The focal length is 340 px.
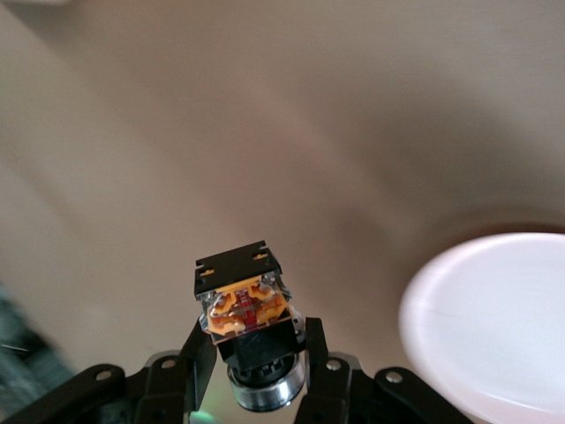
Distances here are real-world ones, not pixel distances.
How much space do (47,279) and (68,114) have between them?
13.58 inches

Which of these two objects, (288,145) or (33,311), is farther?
(33,311)

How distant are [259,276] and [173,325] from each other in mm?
408

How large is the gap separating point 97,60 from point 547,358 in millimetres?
529

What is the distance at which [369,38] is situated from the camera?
257 mm

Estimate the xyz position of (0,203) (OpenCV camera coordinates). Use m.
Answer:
(-0.503, -0.017, 0.599)

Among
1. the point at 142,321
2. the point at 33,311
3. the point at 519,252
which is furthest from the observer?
the point at 33,311

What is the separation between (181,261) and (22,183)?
329mm

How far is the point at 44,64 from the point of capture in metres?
0.43

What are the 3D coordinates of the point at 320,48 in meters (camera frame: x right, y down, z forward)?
(0.029, -0.134, 0.275)

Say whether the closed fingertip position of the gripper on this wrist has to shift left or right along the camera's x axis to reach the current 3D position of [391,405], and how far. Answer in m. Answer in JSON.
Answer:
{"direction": "right", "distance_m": 0.042}

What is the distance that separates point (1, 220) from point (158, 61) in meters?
0.50

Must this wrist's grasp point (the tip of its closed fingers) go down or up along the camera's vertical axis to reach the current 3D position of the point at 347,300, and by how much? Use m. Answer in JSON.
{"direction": "down", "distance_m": 0.029}

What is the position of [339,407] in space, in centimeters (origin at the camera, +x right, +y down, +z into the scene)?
(1.4, 5.1, 9.0)

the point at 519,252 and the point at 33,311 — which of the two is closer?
the point at 519,252

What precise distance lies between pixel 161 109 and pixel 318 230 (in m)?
0.21

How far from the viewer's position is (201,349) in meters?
0.13

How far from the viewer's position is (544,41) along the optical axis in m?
0.21

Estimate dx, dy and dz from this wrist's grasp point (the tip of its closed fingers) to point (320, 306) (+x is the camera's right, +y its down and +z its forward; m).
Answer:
(0.048, 0.039, 0.199)

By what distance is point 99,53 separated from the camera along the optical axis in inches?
14.97

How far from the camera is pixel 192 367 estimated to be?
121 mm

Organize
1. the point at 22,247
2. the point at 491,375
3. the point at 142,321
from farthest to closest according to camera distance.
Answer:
the point at 22,247 > the point at 142,321 > the point at 491,375

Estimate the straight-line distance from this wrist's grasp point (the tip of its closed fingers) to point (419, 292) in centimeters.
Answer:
18.6

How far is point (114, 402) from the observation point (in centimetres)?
10.3

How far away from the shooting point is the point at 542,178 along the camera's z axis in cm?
23.9

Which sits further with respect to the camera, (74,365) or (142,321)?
(74,365)

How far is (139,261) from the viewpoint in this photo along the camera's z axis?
18.78 inches
